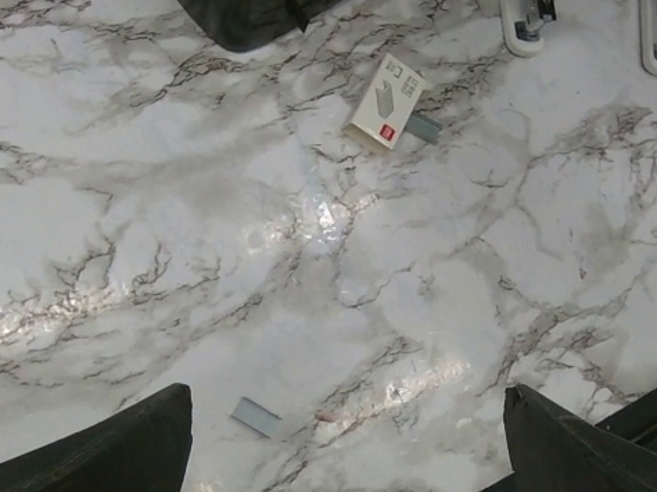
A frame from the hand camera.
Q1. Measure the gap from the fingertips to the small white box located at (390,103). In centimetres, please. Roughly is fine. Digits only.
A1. 24

